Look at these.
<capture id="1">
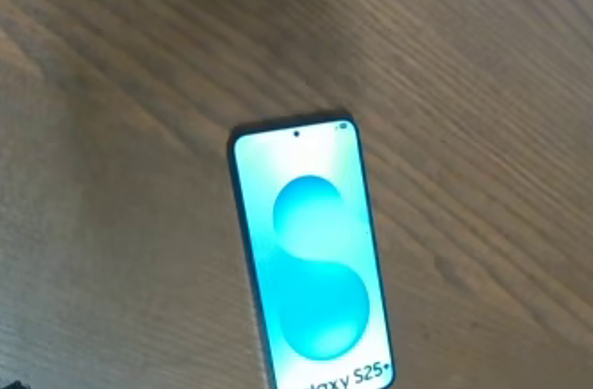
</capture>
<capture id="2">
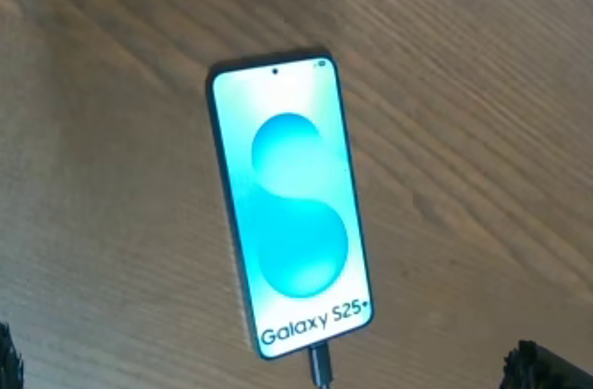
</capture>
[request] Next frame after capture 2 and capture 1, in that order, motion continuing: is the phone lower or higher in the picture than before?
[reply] Lower.
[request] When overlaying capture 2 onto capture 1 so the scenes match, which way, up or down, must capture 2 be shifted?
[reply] Down.
